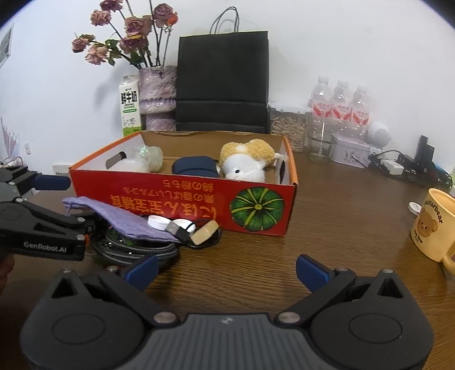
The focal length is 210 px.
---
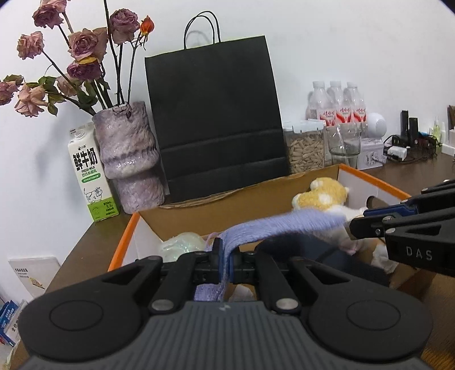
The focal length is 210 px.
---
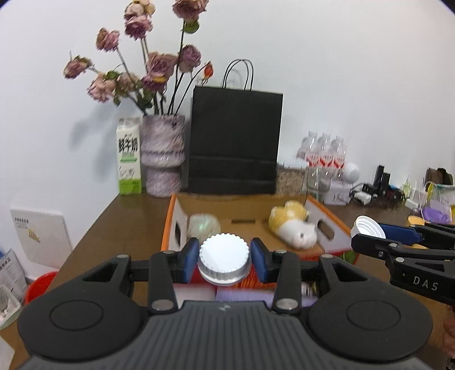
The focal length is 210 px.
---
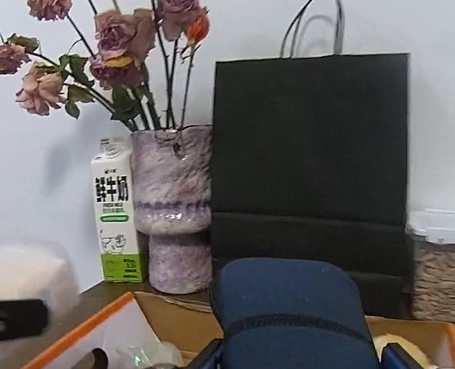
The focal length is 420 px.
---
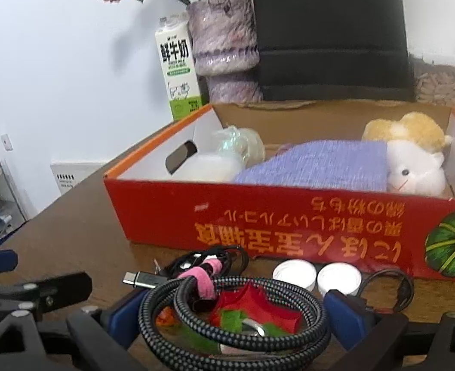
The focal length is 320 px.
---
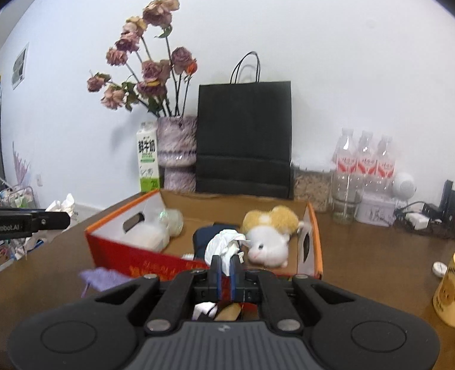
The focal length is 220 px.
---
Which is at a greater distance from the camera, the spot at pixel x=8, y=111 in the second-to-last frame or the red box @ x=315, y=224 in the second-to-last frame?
the spot at pixel x=8, y=111 in the second-to-last frame
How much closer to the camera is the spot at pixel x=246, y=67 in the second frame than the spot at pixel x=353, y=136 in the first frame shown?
0.143 m
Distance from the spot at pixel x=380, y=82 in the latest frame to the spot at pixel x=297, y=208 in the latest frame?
0.479 m
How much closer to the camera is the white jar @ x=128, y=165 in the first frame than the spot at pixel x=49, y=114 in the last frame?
0.646 m
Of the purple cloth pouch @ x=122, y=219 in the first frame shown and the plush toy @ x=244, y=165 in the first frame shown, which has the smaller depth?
the purple cloth pouch
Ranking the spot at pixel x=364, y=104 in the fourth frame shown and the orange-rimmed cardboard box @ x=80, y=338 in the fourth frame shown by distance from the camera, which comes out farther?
the spot at pixel x=364, y=104 in the fourth frame shown
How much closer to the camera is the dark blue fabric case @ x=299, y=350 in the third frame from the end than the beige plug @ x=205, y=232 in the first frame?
0.111 m
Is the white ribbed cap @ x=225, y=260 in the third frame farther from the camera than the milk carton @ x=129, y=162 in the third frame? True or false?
false
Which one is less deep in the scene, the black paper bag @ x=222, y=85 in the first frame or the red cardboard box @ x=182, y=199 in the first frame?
the red cardboard box
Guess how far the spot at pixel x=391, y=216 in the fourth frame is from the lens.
0.455 m
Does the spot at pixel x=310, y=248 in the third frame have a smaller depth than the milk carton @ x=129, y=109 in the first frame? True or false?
true
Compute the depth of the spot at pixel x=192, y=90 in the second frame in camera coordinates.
0.381 m
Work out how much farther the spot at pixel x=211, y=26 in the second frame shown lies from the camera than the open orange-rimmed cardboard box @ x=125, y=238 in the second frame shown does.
0.178 m
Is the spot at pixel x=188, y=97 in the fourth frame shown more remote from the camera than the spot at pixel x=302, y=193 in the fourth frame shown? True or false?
true
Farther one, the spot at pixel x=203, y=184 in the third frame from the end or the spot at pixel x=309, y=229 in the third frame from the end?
the spot at pixel x=203, y=184 in the third frame from the end
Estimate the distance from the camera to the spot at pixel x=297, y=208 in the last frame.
0.411 m
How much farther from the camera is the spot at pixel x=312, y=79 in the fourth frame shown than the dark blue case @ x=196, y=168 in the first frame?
0.180 m
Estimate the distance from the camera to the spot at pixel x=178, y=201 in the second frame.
0.447 m
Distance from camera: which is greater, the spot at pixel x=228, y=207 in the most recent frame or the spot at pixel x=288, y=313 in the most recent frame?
the spot at pixel x=228, y=207 in the most recent frame
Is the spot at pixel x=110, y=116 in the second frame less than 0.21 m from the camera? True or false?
false
